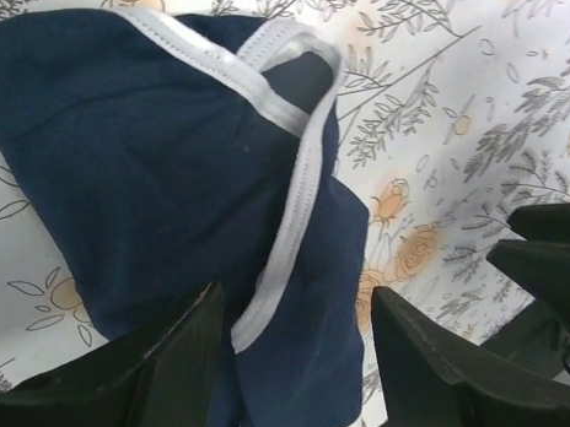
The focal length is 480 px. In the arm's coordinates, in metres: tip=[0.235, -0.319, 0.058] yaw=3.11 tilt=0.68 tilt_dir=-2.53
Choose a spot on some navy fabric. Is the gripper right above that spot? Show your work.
Navy fabric: at (152, 172)
Spot straight below the gripper: (276, 278)
Gap right in the image ≈ -0.031 m
Gap up in the image ≈ 0.039 m
Image right, in the arm's axes = (cos(yaw), sin(yaw)) = (cos(3.11), sin(3.11)) = (-1.000, 0.032)
Image up, in the arm's axes = (-sin(yaw), cos(yaw)) = (-0.032, -1.000)
Move = gap right × image right + gap up × image up = -0.031 × (-1.000, 0.032) + 0.039 × (-0.032, -1.000) = (0.030, -0.040) m
Goal = tip + move = (0.235, -0.319) + (0.030, -0.040) = (0.265, -0.359) m
Distance to move = √(0.030² + (-0.040)²) = 0.050 m
Lined up (within 0.02 m)? 0.050 ≥ 0.02, so no
